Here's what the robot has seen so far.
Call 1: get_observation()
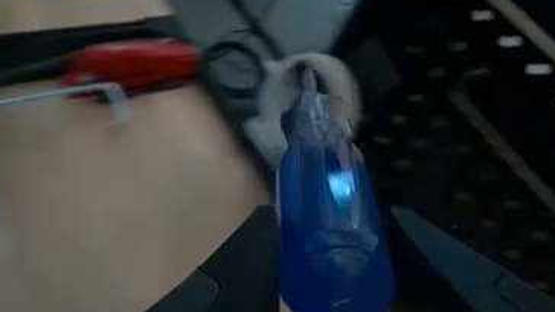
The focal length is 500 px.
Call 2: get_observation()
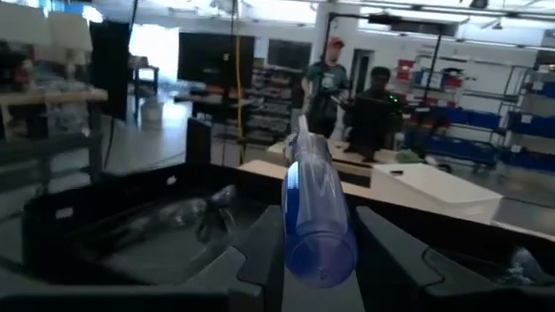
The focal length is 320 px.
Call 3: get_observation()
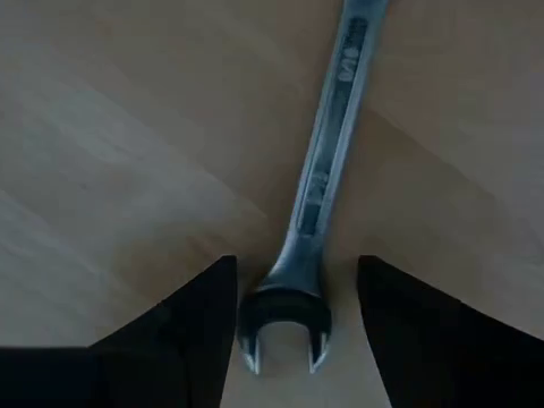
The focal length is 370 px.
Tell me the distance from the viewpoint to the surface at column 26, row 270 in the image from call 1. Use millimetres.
494

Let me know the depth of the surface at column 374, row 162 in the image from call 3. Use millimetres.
108

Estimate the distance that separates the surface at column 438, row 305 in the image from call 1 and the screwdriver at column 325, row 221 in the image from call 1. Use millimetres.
27

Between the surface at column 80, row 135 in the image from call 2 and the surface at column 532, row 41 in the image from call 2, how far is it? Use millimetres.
5833

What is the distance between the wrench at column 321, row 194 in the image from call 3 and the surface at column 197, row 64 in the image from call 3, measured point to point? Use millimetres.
53

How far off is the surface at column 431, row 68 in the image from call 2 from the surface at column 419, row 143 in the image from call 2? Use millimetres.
2849

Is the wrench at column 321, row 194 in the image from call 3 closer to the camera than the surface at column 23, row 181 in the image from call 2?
yes

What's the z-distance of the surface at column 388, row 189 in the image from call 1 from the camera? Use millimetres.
523

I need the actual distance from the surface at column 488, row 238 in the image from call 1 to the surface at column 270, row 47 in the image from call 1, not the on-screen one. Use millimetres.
1778

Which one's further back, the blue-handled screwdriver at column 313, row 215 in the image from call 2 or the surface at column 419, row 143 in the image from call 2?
surface at column 419, row 143 in the image from call 2

